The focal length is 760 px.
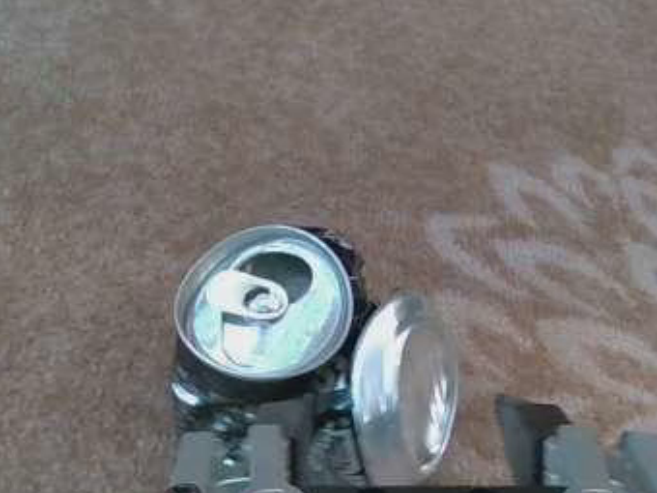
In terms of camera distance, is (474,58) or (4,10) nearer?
(4,10)

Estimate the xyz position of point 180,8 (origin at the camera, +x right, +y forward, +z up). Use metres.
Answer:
(-0.078, 0.405, 0.126)

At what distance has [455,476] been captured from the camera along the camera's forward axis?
25.2 cm

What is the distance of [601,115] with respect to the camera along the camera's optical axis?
0.441 m

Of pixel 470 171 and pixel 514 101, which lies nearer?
pixel 470 171

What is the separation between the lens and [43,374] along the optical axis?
0.242 m

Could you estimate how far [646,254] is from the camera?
14.15 inches

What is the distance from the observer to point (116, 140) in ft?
1.062

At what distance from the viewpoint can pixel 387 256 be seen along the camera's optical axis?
315 millimetres

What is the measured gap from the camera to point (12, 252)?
27.1 centimetres

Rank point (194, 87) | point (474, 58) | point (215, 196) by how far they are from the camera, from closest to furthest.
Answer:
point (215, 196)
point (194, 87)
point (474, 58)

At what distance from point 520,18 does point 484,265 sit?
249mm

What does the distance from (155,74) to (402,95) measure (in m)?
0.127

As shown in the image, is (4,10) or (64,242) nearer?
(64,242)

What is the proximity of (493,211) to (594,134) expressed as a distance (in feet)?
0.368

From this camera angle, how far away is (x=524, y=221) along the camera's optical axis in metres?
0.354

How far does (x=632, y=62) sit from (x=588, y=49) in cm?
3.3

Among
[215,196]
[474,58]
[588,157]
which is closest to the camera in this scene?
[215,196]

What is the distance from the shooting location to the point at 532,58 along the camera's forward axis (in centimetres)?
46.8

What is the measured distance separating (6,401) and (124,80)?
17.1cm

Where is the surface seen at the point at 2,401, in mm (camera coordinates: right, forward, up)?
(-98, 232, -47)

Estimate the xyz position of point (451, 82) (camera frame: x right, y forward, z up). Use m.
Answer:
(0.069, 0.423, 0.093)

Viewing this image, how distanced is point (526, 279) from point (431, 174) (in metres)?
0.070
